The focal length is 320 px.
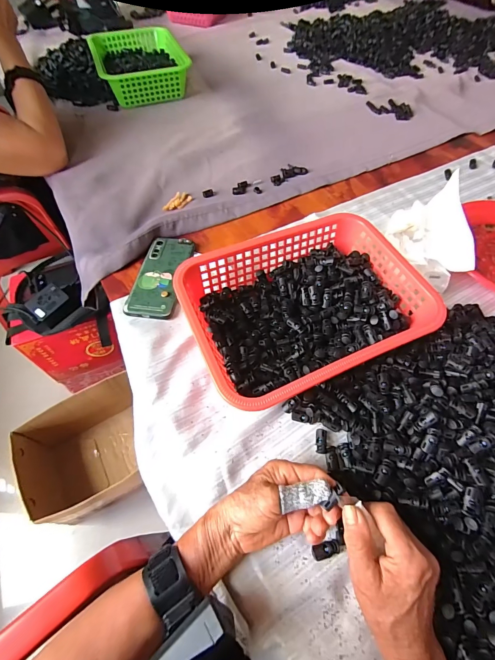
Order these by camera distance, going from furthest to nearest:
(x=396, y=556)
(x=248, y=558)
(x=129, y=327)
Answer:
(x=129, y=327), (x=248, y=558), (x=396, y=556)

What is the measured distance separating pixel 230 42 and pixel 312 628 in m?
1.369

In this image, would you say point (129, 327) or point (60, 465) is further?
point (60, 465)

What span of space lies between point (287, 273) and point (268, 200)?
20.2 centimetres

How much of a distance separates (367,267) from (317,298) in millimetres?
92

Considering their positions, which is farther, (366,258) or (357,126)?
(357,126)

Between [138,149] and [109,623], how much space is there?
30.96 inches

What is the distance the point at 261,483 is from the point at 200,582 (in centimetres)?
9.8

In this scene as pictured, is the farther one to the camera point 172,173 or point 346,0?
point 346,0

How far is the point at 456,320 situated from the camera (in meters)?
0.442

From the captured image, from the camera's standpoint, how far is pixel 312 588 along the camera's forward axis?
310 mm

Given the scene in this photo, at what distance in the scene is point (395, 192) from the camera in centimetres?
63.2

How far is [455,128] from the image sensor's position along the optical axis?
0.739 m

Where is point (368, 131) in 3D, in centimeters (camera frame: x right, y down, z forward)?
(28.3, -46.7, 75.5)

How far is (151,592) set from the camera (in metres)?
0.277

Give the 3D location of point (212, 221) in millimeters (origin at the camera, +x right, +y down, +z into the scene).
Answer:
(-62, -194, 574)

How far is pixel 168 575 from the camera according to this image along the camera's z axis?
0.926 ft

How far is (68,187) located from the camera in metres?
0.622

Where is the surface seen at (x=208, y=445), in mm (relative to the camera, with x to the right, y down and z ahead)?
(-47, 137, 384)

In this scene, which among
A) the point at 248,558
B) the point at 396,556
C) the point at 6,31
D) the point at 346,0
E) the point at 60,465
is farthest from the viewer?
the point at 346,0

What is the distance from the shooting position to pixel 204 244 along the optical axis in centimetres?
55.4

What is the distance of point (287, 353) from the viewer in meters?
0.411
